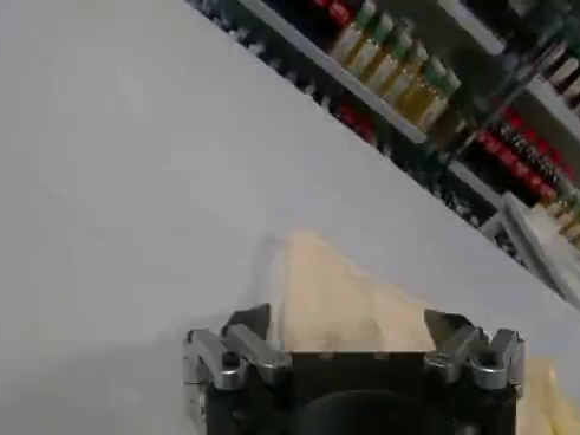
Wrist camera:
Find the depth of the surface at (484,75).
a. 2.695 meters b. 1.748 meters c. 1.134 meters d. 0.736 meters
c
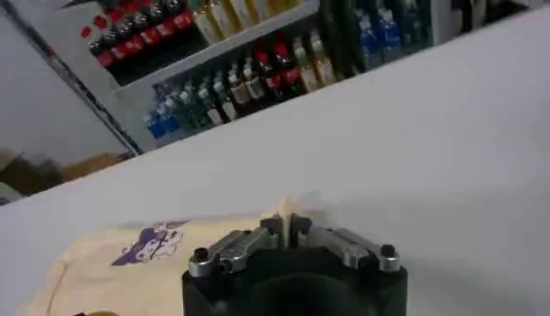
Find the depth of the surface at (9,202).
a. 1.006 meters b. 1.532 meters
a
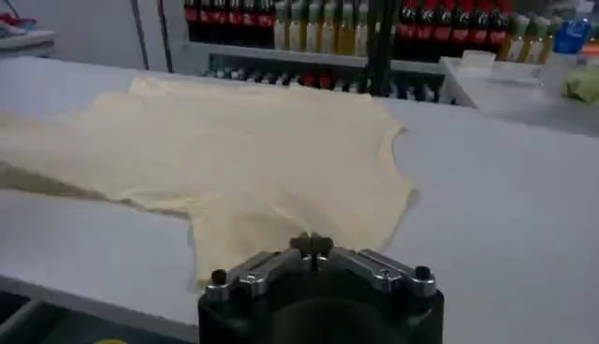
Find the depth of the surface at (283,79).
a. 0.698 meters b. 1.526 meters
b
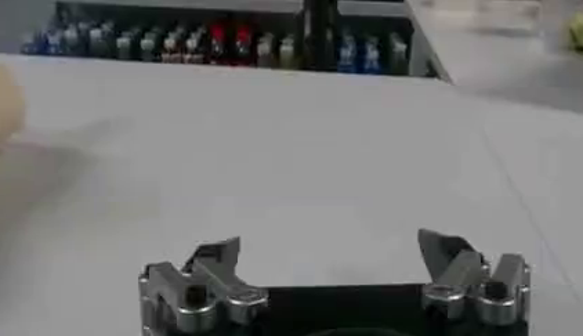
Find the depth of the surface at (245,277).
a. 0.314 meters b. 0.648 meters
a
